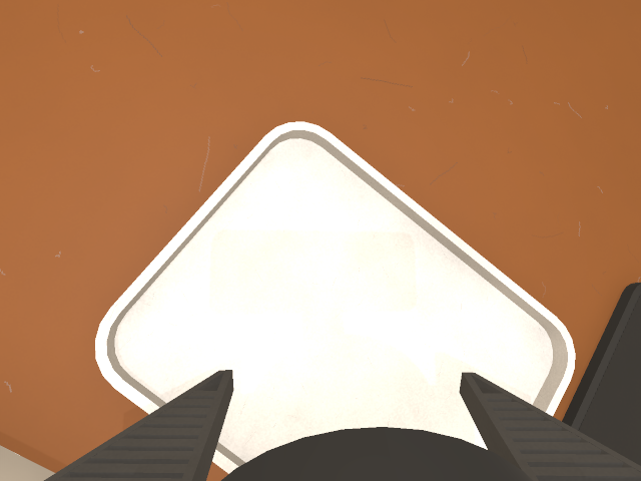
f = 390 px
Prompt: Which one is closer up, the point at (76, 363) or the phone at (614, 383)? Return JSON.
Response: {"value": "point at (76, 363)"}

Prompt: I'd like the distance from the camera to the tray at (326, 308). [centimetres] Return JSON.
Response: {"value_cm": 14.4}

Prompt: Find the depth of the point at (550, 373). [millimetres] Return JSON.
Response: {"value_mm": 157}

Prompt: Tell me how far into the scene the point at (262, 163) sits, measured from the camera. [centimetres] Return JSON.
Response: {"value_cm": 14.9}

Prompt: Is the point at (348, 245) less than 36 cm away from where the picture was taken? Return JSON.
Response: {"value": true}

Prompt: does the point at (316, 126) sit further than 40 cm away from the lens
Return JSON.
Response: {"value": false}

